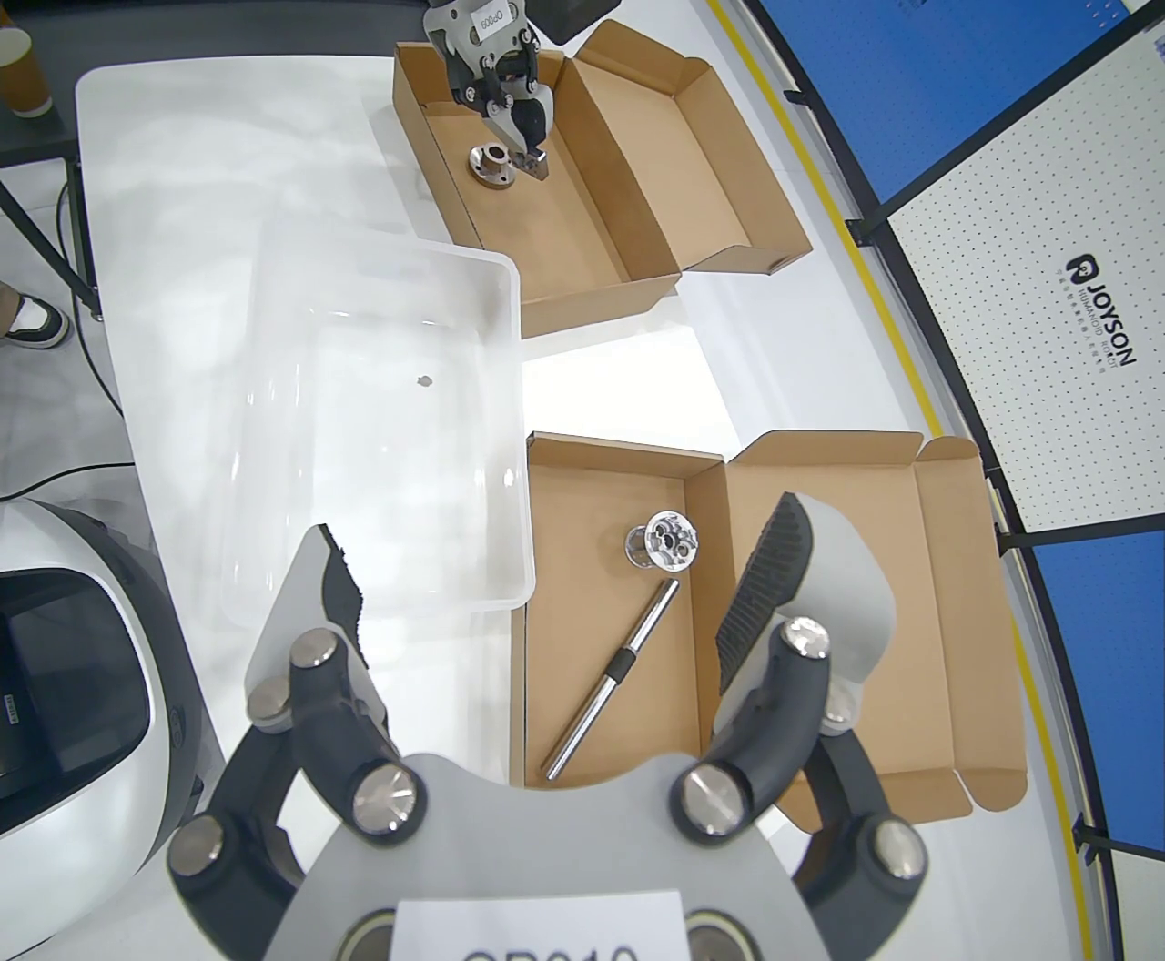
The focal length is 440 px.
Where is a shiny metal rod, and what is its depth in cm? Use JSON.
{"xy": [669, 589], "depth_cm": 45.0}
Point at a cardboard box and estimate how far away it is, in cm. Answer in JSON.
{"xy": [661, 181], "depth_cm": 54.0}
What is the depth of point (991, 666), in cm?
39.0
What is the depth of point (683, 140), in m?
0.59
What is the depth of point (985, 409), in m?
1.64
